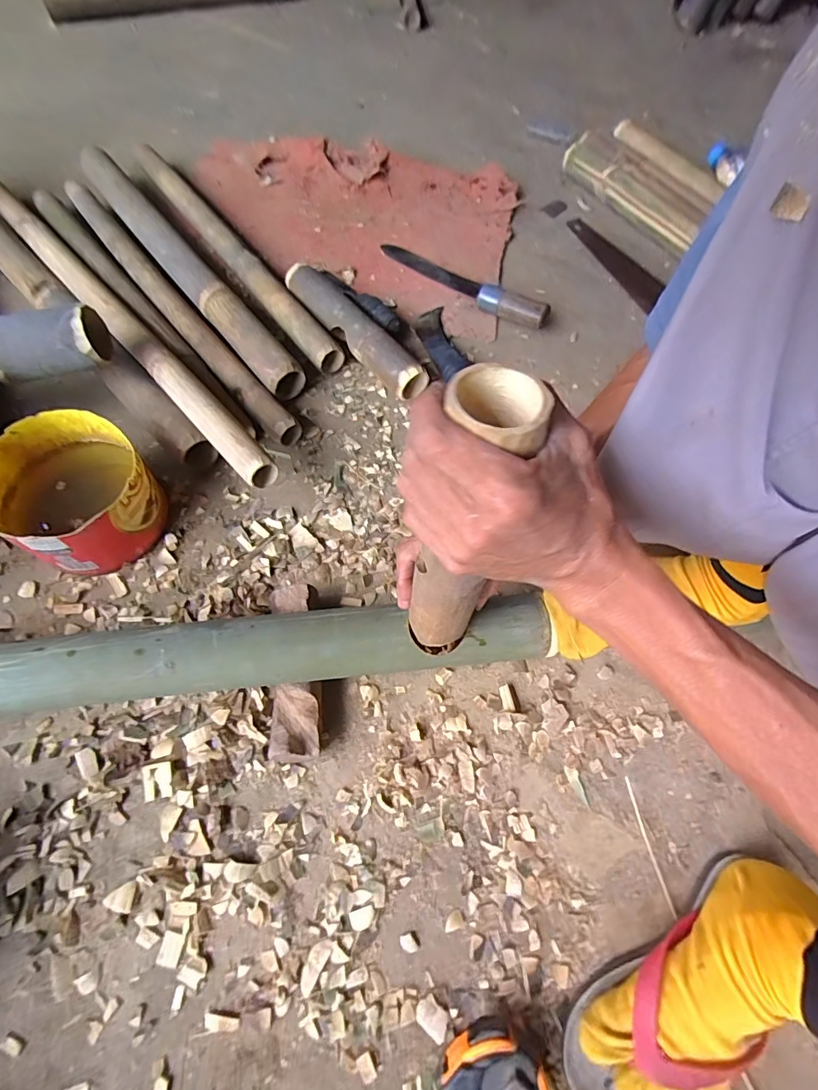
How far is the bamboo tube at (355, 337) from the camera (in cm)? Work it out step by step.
Edges: (290, 269), (421, 393)
True span ~ 26.3 cm
Apparent span = sqrt((421 - 290)**2 + (393 - 269)**2) = 180 px
Focal length ~ 470 px
Depth = focal length * true span / apparent span = 470 * 26.3 / 180 = 68.7 cm
